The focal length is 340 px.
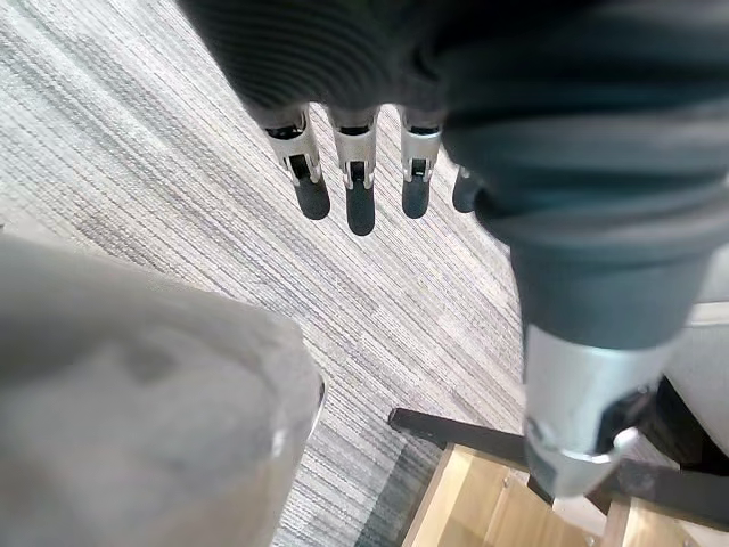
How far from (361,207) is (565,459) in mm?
126

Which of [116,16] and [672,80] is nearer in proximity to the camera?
[672,80]

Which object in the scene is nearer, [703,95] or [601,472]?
[703,95]

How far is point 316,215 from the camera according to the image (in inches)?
6.61

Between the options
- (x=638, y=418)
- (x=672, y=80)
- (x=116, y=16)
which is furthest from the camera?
(x=116, y=16)

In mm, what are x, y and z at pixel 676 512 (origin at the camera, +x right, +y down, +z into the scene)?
(169, 127, 189)

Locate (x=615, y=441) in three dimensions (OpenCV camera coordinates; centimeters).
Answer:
(4.3, 2.8, 6.1)

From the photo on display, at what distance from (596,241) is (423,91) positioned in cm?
4.3

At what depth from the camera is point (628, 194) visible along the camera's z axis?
1.80 inches

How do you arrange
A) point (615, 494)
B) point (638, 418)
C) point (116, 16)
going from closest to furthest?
1. point (638, 418)
2. point (615, 494)
3. point (116, 16)

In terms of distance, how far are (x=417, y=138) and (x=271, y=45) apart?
0.237ft

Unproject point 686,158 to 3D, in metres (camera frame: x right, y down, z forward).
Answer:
(0.039, -0.016, 0.043)

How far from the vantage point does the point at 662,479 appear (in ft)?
0.64

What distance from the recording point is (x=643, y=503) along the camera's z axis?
20.5cm

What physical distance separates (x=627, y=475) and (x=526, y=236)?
24.0 cm

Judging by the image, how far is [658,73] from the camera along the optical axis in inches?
1.59

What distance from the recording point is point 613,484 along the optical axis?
0.22 m

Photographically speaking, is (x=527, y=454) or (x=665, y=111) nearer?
(x=665, y=111)

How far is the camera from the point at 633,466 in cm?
20.8

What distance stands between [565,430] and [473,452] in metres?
0.31

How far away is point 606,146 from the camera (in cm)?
4.4

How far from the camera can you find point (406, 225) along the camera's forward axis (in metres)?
0.52

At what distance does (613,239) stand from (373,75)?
2.03 inches
